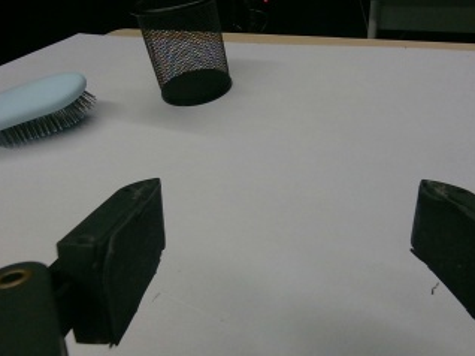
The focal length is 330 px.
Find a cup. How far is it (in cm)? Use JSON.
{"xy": [179, 23], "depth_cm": 29.7}
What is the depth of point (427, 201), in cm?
8.7
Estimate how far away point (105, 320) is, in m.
0.07
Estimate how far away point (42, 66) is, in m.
0.51
